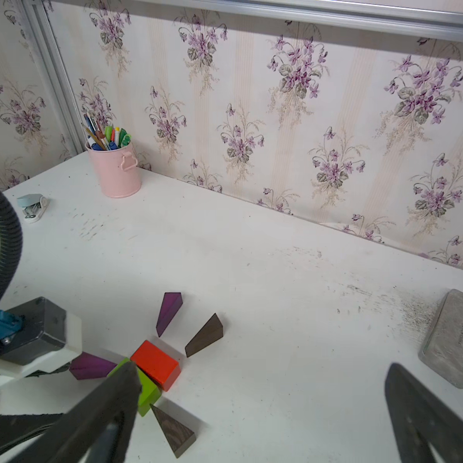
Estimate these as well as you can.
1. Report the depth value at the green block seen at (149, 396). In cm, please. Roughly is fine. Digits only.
32
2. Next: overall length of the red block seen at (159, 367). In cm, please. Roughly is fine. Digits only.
6
